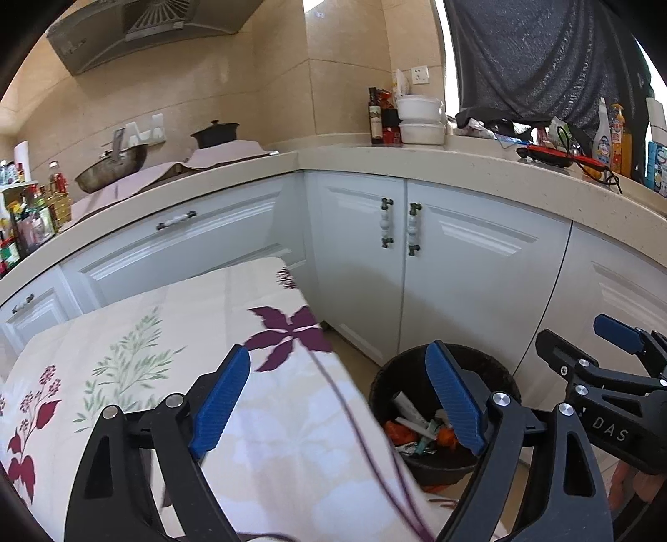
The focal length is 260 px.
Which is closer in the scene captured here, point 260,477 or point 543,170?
point 260,477

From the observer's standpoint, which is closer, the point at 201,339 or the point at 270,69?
the point at 201,339

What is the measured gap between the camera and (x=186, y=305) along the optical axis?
0.359m

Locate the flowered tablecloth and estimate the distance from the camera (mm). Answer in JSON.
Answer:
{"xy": [166, 358], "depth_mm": 259}

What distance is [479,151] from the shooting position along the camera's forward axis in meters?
0.756

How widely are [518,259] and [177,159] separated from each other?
130.3 centimetres

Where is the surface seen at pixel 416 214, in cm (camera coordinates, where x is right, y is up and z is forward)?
(16.9, 13.9, 51.4)

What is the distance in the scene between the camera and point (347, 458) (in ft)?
0.525

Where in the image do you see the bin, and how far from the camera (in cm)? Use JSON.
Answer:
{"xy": [492, 370], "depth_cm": 41.1}

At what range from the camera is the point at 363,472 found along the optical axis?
0.488 ft

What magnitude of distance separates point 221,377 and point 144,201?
64.6cm

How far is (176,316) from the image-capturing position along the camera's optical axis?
0.334m

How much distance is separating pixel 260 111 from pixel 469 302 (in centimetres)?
125.6

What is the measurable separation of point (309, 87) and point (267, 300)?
0.808 m

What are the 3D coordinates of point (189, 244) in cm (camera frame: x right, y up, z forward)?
(-41.6, 9.9, 63.0)

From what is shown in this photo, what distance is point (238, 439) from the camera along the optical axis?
17.6 centimetres

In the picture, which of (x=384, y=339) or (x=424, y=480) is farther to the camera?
(x=384, y=339)

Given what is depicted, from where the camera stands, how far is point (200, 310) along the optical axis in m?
0.344

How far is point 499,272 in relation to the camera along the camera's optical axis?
15.99 inches
